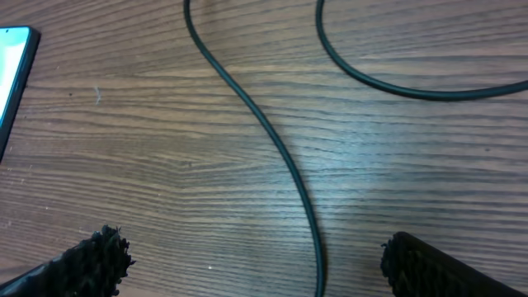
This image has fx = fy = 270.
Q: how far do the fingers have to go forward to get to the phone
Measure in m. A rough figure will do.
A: That'd be 0.21 metres.
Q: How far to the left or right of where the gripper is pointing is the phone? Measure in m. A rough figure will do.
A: Approximately 0.24 metres to the left.
